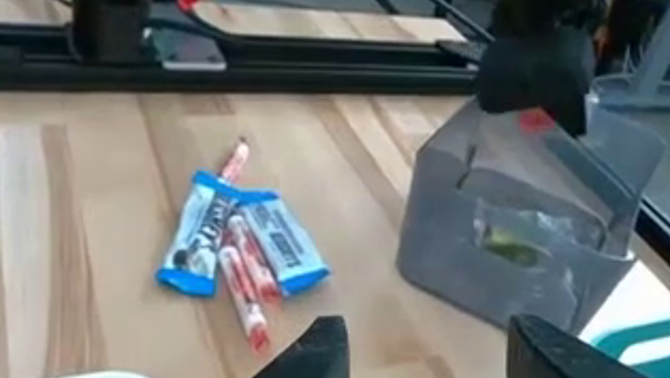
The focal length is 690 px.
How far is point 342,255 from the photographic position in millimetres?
442

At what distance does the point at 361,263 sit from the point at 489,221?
9.4cm

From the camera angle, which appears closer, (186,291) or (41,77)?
(186,291)

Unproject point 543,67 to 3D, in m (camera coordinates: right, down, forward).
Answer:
(0.110, -0.064, 0.363)

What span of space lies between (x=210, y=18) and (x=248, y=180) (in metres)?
0.261

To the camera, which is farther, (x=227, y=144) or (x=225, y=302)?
(x=227, y=144)

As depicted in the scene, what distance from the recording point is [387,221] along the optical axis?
0.483 m

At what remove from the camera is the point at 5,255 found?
386 millimetres

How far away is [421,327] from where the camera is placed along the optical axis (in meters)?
0.403

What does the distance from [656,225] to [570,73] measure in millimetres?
223

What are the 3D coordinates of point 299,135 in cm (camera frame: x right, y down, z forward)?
(-2.6, -4.1, 55.1)

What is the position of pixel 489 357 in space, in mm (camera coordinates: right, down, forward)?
(90, 98, 394)

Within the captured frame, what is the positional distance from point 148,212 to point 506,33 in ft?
0.801

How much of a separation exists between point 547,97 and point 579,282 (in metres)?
0.104

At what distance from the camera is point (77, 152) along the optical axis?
1.565 feet

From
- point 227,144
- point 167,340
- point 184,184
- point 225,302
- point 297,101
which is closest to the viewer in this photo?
point 167,340

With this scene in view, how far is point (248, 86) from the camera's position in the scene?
0.586 metres

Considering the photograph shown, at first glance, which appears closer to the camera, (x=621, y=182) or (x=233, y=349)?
(x=233, y=349)

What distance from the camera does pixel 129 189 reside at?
45.6 centimetres

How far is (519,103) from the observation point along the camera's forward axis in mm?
377

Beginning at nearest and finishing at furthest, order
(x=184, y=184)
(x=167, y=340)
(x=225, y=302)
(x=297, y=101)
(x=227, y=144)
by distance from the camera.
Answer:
(x=167, y=340), (x=225, y=302), (x=184, y=184), (x=227, y=144), (x=297, y=101)

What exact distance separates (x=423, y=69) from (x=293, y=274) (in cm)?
32.7

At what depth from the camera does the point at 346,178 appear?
0.516 metres
